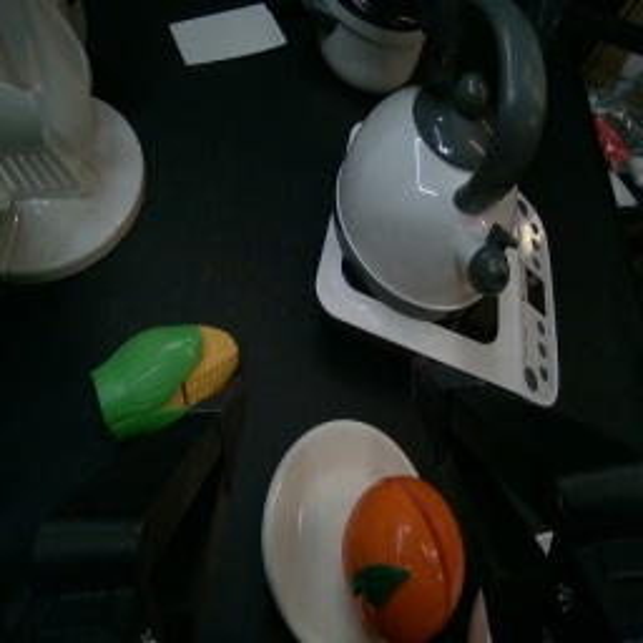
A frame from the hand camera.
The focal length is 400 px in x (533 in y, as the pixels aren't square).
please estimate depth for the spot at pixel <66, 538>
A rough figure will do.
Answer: About 7 centimeters.
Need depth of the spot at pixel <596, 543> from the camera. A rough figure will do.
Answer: About 7 centimeters.
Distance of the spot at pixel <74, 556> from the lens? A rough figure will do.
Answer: About 7 centimeters.
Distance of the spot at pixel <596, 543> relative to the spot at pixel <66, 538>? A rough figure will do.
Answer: About 10 centimeters.
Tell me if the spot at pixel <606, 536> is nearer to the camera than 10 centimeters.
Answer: Yep.
